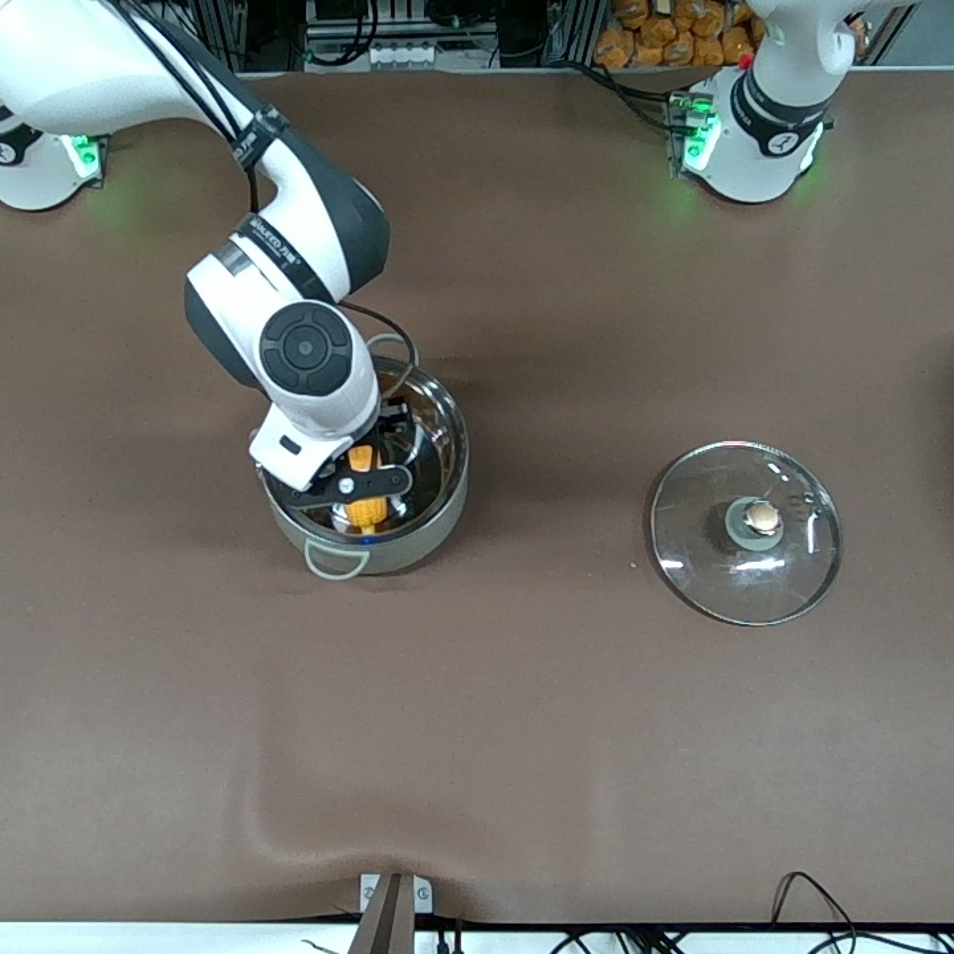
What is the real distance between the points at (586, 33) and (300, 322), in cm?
179.1
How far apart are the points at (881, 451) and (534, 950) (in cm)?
74.7
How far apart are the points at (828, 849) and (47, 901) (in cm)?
86.4
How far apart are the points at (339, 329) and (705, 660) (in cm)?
66.2
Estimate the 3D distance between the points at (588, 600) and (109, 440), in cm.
65.1
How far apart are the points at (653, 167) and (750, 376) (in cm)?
35.5
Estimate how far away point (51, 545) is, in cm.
111.0
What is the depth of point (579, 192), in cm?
127.0
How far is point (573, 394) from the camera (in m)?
1.159
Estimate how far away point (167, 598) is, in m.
1.082
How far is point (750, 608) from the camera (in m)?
1.055
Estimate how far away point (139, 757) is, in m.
1.016
